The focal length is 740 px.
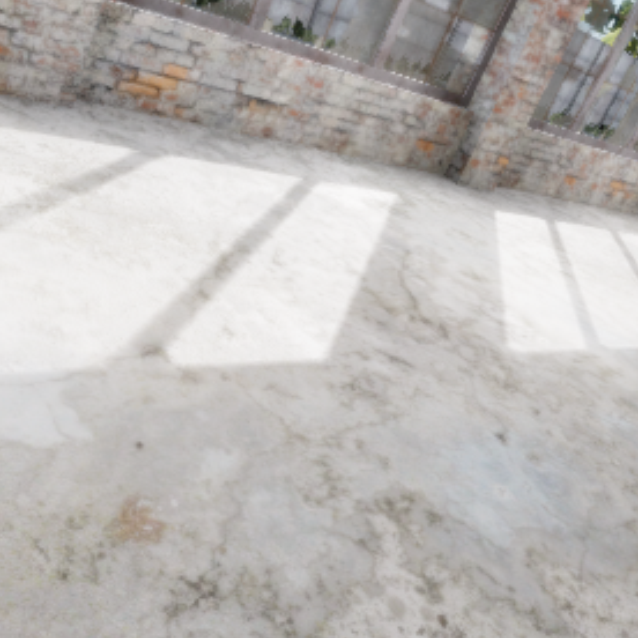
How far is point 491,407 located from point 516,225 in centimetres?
371

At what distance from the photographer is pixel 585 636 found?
7.91 feet

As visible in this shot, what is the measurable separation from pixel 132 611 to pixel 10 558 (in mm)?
324

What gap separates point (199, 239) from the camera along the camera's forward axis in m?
3.87

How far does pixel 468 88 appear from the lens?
709 cm

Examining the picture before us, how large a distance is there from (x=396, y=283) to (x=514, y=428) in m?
1.29

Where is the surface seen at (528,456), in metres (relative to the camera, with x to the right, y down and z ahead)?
(0.92, 0.59, 3.24)

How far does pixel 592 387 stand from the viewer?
165 inches

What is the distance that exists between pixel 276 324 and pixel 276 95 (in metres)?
3.06

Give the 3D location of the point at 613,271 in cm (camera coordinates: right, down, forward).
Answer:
(275, -46, 672)

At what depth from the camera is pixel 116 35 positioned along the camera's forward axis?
4916 mm

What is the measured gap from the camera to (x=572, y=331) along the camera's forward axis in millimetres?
4851

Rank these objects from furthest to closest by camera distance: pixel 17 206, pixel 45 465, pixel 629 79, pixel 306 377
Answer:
1. pixel 629 79
2. pixel 17 206
3. pixel 306 377
4. pixel 45 465

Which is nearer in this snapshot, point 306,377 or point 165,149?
point 306,377

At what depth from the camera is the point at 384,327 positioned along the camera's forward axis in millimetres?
3811

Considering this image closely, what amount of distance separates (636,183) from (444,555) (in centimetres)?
847

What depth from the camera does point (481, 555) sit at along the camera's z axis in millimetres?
2556

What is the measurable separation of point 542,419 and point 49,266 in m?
2.35

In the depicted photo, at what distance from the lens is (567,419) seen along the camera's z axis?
370cm

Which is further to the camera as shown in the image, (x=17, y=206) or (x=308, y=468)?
(x=17, y=206)

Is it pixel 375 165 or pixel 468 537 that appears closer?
pixel 468 537

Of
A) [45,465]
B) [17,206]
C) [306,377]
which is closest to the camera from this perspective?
[45,465]

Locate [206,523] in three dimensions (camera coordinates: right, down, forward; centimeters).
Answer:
(-32, 58, 222)
